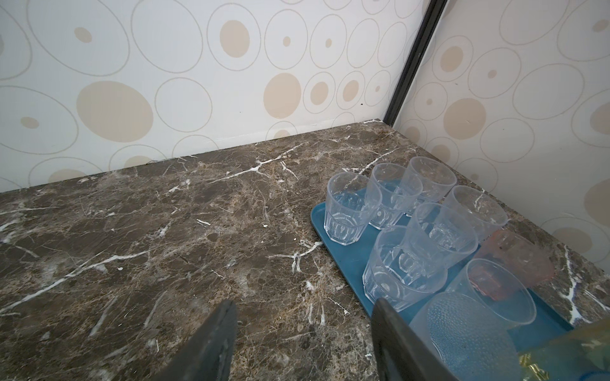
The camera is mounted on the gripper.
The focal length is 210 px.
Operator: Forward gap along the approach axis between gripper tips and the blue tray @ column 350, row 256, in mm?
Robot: ~205 mm
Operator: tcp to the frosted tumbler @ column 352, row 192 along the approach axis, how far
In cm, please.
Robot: ~26.9 cm
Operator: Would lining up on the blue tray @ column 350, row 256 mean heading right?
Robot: Yes
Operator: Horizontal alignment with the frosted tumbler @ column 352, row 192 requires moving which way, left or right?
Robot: Right
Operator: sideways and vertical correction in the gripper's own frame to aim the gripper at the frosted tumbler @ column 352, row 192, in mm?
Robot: Right by 88 mm, down by 86 mm
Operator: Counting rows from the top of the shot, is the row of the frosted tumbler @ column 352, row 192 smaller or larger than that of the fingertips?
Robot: Smaller
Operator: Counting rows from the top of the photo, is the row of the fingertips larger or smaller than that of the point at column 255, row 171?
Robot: Larger
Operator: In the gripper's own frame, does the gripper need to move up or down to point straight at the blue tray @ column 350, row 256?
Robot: Down
